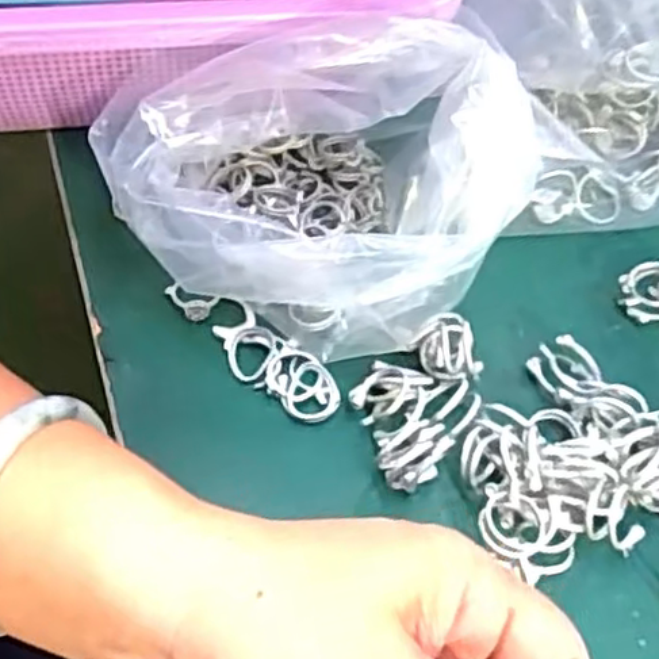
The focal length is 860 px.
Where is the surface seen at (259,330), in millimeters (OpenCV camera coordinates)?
(-29, 0, 354)

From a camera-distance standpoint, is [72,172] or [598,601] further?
[72,172]

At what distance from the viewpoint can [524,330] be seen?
373mm

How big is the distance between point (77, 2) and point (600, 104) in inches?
9.99

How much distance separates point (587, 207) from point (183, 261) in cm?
19.9

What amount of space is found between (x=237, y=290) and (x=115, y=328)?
64mm

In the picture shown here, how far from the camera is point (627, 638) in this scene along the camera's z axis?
31.4 centimetres

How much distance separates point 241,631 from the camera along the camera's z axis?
20.3cm

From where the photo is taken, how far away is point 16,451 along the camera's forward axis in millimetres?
234

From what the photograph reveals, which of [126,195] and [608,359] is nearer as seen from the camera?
[126,195]

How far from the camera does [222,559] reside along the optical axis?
21.2 cm

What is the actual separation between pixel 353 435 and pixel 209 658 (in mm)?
144

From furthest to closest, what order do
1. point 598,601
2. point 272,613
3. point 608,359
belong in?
1. point 608,359
2. point 598,601
3. point 272,613

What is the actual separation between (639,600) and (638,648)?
17 millimetres

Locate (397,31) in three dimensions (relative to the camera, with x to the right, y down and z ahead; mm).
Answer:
(25, -111, 313)

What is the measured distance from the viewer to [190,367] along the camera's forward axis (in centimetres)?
35.0

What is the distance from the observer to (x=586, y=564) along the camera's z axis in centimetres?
32.5

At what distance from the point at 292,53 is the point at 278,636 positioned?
215 millimetres

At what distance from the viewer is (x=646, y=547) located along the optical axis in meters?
0.33

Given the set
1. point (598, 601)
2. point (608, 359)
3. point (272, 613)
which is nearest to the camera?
point (272, 613)

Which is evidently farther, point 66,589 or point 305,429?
point 305,429

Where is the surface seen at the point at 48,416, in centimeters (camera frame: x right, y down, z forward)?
(-8.0, 2.4, 24.5)

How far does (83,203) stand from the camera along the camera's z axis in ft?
1.26
